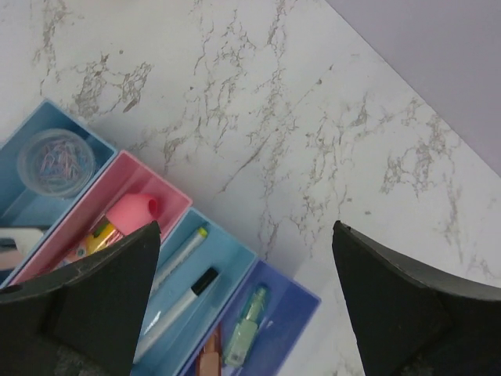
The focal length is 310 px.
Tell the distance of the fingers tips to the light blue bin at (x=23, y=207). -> 26.7 cm
